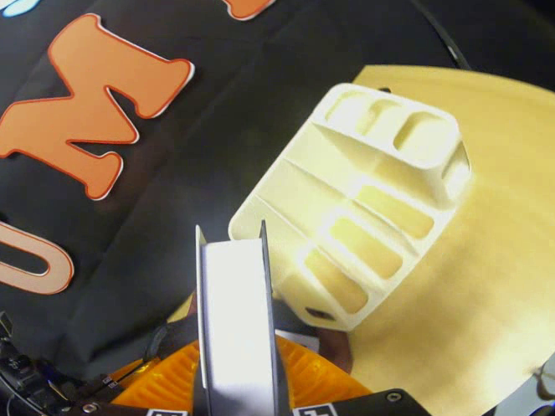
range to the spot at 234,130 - 0.563 m.
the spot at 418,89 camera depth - 0.533 m.
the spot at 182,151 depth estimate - 0.521 m.
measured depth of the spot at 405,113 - 0.339 m.
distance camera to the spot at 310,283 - 0.486 m.
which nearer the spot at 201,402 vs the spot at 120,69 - The spot at 201,402.
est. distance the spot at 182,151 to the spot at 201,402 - 0.526 m.
